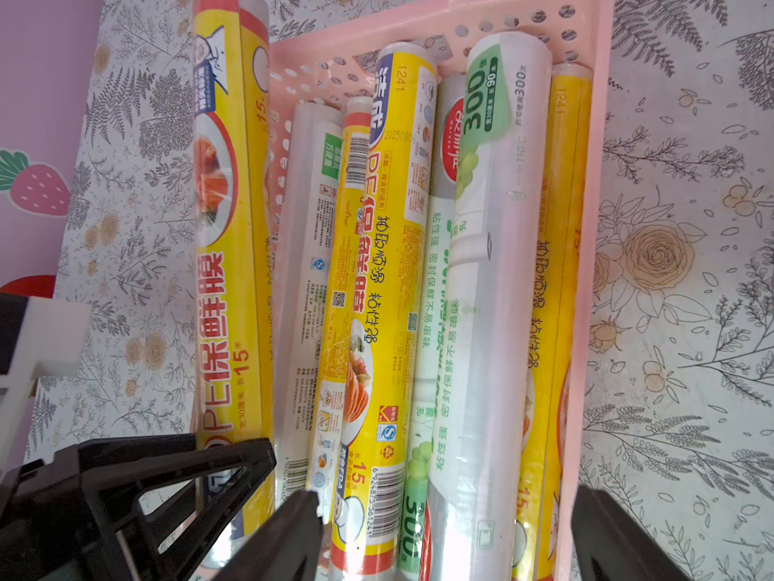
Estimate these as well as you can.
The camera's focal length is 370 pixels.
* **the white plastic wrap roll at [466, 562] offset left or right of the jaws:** Right by 1.1 centimetres
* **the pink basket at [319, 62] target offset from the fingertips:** Left by 9.1 centimetres, up by 11.5 centimetres and forward by 24.6 centimetres
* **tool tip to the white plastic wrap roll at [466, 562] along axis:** 4.9 centimetres
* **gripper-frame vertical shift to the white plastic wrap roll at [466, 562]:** Down by 10.0 centimetres
